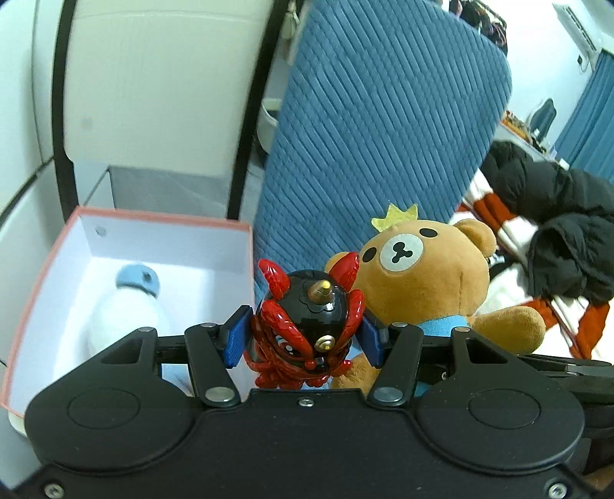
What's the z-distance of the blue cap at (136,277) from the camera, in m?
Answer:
Around 0.334 m.
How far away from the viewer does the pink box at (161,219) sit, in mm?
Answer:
Around 422 mm.
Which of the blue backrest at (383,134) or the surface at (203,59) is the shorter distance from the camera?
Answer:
The surface at (203,59).
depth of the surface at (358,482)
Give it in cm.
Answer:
Around 3.6 cm.
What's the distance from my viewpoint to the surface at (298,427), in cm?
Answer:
Around 5.0 cm.
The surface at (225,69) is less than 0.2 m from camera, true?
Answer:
No.
